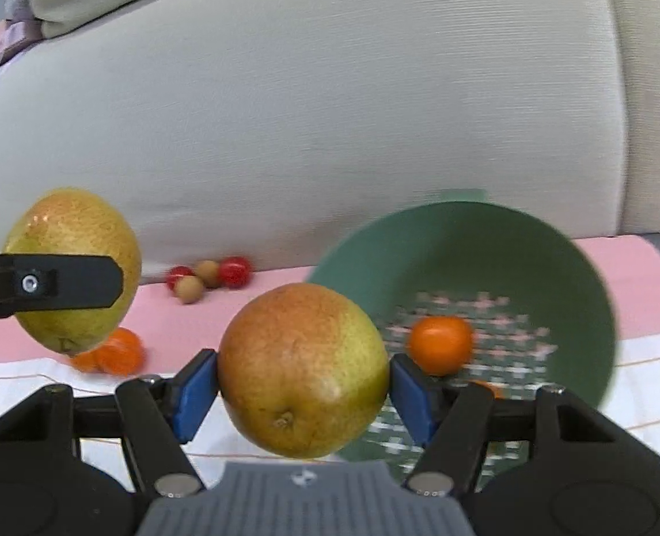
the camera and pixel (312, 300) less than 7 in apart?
Yes.
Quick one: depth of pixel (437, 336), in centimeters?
That's 26.0 cm.
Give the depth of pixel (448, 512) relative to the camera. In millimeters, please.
It's about 51 mm away.
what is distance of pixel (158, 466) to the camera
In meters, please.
Its depth is about 0.061 m.
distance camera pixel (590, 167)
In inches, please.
Depth: 11.6 in.
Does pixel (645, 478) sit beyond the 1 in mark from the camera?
Yes.
